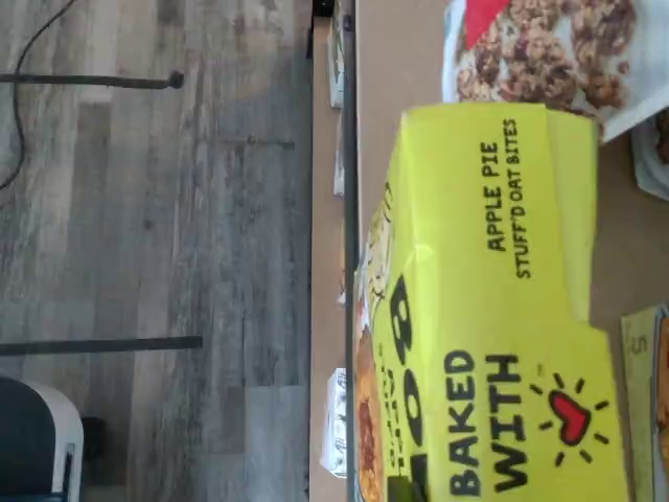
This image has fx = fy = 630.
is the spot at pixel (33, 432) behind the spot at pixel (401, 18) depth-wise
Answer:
Yes.
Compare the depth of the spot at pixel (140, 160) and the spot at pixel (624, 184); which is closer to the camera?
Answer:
The spot at pixel (624, 184).
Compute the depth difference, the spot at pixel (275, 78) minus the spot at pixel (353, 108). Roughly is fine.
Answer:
801 mm.
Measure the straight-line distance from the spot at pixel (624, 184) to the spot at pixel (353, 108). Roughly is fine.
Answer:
152 mm.
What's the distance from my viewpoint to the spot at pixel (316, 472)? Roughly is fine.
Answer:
908 mm.
